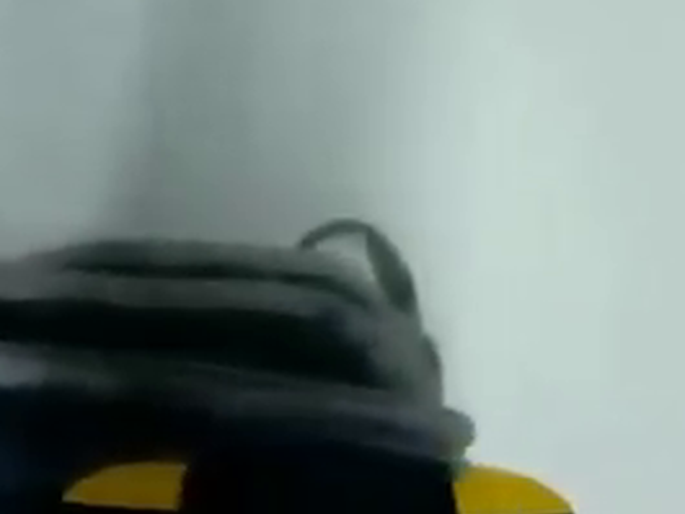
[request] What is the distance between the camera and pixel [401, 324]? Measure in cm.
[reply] 15.0 cm.
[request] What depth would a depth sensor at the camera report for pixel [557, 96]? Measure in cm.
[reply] 16.0 cm.
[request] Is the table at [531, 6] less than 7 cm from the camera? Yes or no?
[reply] No.
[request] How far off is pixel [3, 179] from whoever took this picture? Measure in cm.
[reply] 16.0 cm.
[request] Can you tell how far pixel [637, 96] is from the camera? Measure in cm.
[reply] 16.0 cm.
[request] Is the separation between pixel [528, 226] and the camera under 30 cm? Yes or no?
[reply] Yes.
